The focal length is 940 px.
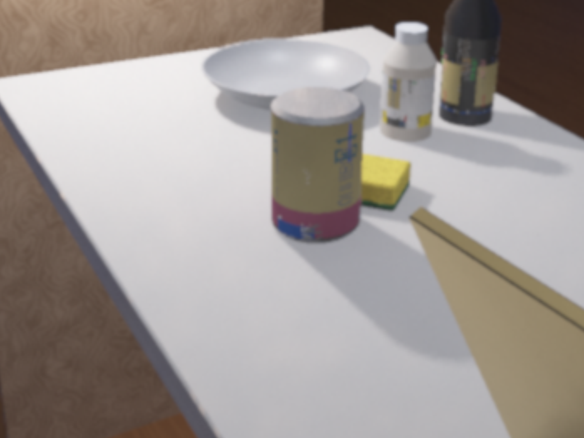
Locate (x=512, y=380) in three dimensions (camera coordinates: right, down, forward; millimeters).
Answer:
(108, 79, 463)

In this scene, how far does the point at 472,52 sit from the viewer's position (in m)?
0.94

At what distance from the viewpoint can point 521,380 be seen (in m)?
0.45

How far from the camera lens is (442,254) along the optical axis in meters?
0.42

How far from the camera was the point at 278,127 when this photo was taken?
2.402ft

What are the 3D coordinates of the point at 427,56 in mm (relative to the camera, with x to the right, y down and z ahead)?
(133, -160, 912)

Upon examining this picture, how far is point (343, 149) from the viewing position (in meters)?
0.73

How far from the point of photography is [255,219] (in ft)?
2.63

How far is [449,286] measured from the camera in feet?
1.45

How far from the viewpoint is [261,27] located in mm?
1387

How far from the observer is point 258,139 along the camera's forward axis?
946mm

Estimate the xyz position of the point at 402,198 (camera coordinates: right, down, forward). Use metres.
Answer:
(0.099, -0.019, 0.836)
